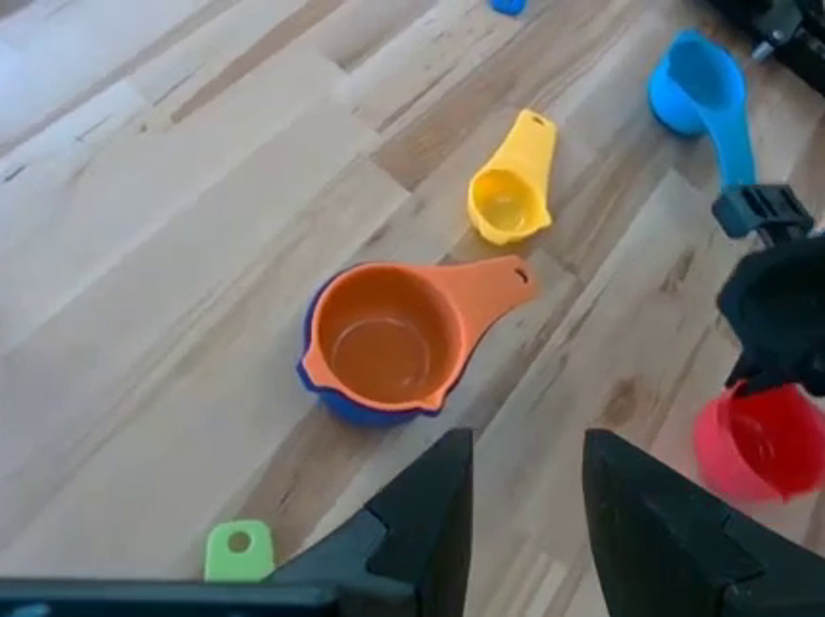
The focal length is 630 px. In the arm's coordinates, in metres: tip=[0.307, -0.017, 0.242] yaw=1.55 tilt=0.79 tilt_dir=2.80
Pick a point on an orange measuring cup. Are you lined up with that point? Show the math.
Orange measuring cup: pixel (400, 320)
Spot straight below the gripper: (356, 560)
Gap right in the picture ~ 0.014 m
Gap up in the picture ~ 0.135 m
Picture right, in the arm's axes = (cos(yaw), sin(yaw)) = (cos(1.55), sin(1.55)) = (0.021, 1.000)
Picture up, in the arm's axes = (-sin(yaw), cos(yaw)) = (-1.000, 0.021)
Move = gap right * picture right + gap up * picture up = 0.014 * (0.021, 1.000) + 0.135 * (-1.000, 0.021) = (-0.135, 0.017) m
Target = tip + move = (0.307, -0.017) + (-0.135, 0.017) = (0.172, 0.000) m
Distance to move = sqrt((-0.135)**2 + 0.017**2) = 0.136 m
Lined up (within 0.02 m)? 0.136 >= 0.02, so no
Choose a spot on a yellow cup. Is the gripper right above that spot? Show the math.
Yellow cup: pixel (506, 195)
Spot straight below the gripper: (356, 560)
Gap right in the picture ~ 0.082 m
Gap up in the picture ~ 0.239 m
Picture right, in the arm's axes = (cos(yaw), sin(yaw)) = (cos(1.55), sin(1.55)) = (0.021, 1.000)
Picture up, in the arm's axes = (-sin(yaw), cos(yaw)) = (-1.000, 0.021)
Move = gap right * picture right + gap up * picture up = 0.082 * (0.021, 1.000) + 0.239 * (-1.000, 0.021) = (-0.237, 0.087) m
Target = tip + move = (0.307, -0.017) + (-0.237, 0.087) = (0.070, 0.070) m
Distance to move = sqrt((-0.237)**2 + 0.087**2) = 0.252 m
Lined up (within 0.02 m)? 0.252 >= 0.02, so no
